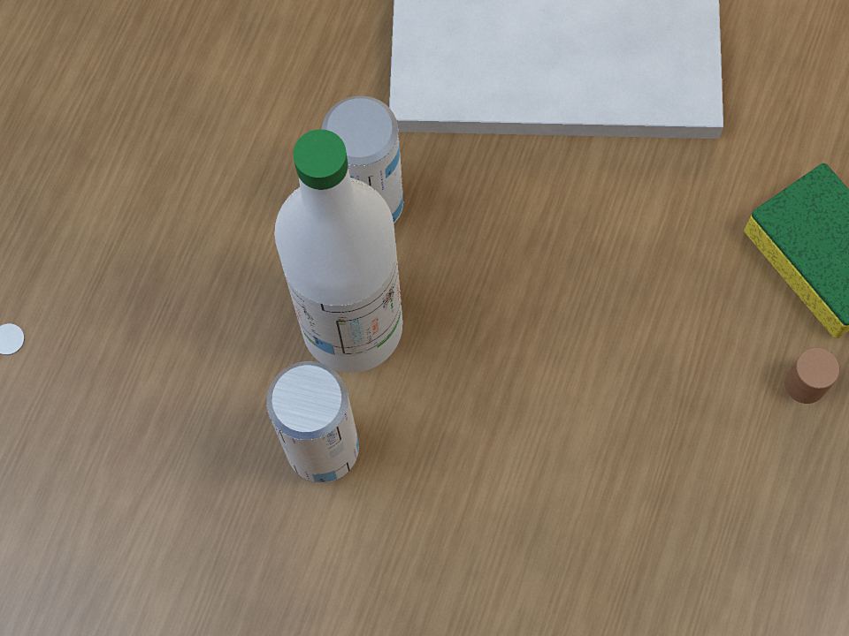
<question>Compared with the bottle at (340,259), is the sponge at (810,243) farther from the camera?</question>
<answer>Yes</answer>
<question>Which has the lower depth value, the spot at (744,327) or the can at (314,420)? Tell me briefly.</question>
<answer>The can at (314,420), by the look of it.</answer>
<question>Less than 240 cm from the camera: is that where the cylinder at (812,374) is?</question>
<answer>Yes</answer>
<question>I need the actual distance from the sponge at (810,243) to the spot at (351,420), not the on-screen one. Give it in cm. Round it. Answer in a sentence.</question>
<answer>It's about 37 cm.</answer>
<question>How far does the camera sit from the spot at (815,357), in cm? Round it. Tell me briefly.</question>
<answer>108 cm, roughly.</answer>
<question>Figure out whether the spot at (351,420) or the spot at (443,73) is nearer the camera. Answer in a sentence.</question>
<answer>That's the spot at (351,420).</answer>
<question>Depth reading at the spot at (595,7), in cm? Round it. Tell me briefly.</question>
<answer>120 cm or so.</answer>
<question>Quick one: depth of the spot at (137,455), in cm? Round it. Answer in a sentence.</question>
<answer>It's about 111 cm away.</answer>
